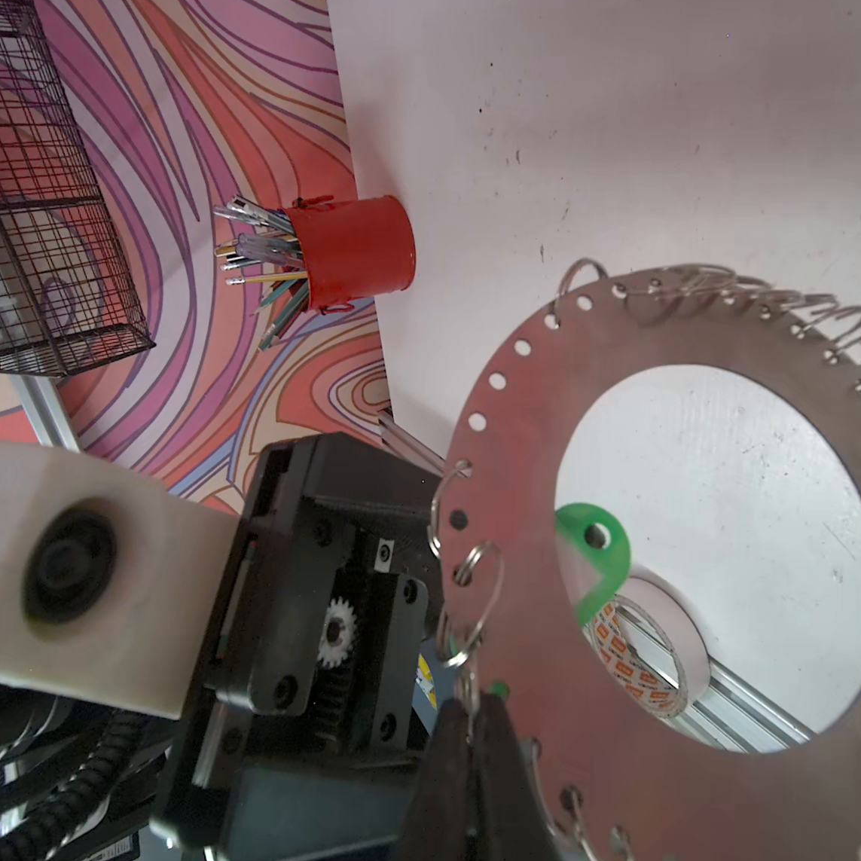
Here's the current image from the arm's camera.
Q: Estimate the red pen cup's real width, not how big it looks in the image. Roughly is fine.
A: ~0.11 m
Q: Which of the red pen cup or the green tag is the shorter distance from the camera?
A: the green tag
